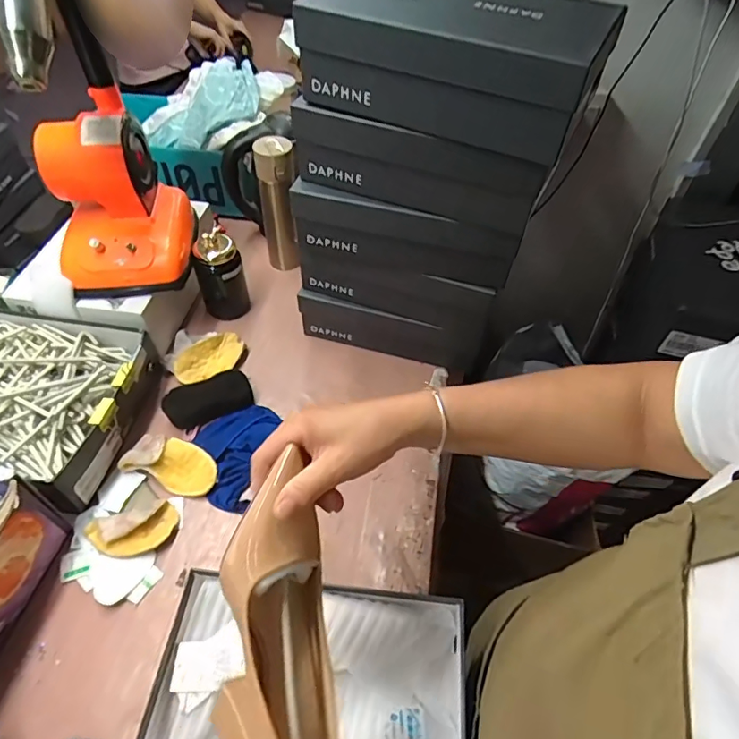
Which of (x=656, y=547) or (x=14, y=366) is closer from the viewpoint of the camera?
(x=656, y=547)

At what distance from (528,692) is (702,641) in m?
0.151

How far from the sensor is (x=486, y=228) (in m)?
0.593

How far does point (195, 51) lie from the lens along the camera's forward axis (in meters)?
1.457

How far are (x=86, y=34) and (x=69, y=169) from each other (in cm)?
17.1

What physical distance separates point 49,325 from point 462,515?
2.679 feet

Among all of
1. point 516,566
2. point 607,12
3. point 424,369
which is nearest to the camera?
point 607,12

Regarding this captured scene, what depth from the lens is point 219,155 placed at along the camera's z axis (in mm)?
945

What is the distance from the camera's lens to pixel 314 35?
508 mm

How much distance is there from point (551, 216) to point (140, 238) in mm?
702

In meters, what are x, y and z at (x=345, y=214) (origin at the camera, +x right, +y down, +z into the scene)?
(-0.031, -0.200, 0.645)

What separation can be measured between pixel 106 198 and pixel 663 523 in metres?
0.784

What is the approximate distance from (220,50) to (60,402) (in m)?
1.214

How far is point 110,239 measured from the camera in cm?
73.0

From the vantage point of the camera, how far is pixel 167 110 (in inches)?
39.81

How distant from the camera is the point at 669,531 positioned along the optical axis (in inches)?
10.48

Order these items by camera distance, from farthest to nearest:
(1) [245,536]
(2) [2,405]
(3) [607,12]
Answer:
(2) [2,405] → (3) [607,12] → (1) [245,536]

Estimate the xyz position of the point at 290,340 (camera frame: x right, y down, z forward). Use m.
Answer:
(-0.138, -0.051, 0.868)

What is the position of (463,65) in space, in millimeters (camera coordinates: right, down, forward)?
(88, -283, 466)

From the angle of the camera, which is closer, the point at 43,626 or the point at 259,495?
the point at 259,495

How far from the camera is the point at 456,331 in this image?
75.6cm

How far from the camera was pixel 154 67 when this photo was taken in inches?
58.96
